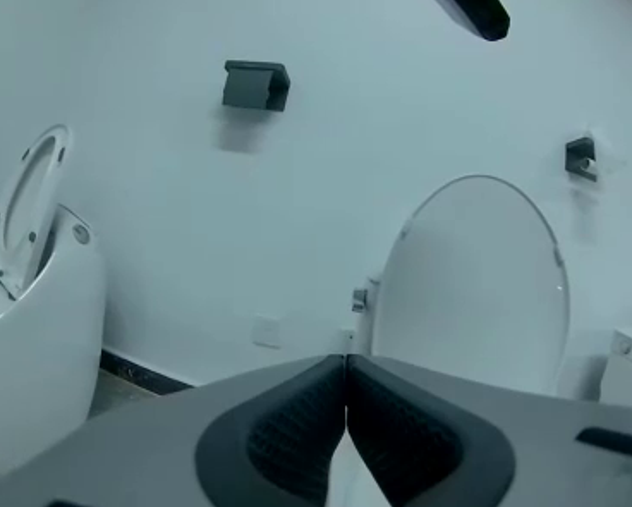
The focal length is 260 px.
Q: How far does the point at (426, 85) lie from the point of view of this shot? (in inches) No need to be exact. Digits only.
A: 28
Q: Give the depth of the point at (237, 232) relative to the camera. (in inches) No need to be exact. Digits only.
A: 31
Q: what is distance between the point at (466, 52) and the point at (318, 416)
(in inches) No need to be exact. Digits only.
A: 43
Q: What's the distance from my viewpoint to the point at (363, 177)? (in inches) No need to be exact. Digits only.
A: 29
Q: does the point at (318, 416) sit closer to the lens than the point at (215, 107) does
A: yes
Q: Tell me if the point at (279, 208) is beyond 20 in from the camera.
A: yes
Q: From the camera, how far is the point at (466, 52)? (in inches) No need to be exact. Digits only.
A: 26
